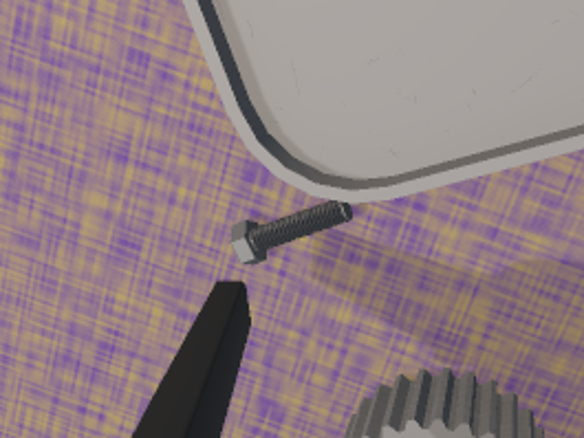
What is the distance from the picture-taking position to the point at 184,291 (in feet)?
0.668

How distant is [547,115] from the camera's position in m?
0.160

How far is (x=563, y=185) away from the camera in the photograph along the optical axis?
168 mm

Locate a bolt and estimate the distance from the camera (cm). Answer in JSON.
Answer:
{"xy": [285, 230], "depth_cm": 18.2}

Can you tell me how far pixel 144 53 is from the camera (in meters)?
0.183

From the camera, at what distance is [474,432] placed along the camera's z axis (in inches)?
6.83

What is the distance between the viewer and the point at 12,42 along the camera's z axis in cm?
19.1

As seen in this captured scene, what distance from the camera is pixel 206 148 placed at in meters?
0.188
